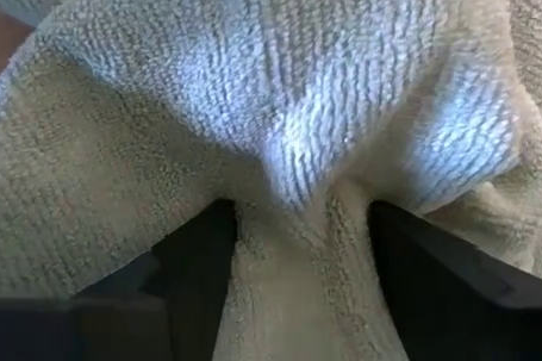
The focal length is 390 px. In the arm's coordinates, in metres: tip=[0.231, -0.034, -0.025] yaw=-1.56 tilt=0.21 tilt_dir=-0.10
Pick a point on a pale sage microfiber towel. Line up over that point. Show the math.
Pale sage microfiber towel: at (301, 74)
Where the gripper would land: (302, 217)
Error right in the image: about -0.004 m
Error up in the image: about 0.038 m
Image right, in the arm's axes = (cos(yaw), sin(yaw)) = (cos(-1.56), sin(-1.56)) = (0.011, -1.000)
Image up, in the arm's axes = (-sin(yaw), cos(yaw)) = (1.000, 0.011)
Move = error right * image right + error up * image up = -0.004 * (0.011, -1.000) + 0.038 * (1.000, 0.011) = (0.038, 0.004) m
Goal = tip + move = (0.231, -0.034) + (0.038, 0.004) = (0.269, -0.030) m
Distance to move = sqrt(0.038^2 + 0.004^2) = 0.038 m
Already lined up (within 0.02 m)? 0.038 >= 0.02, so no
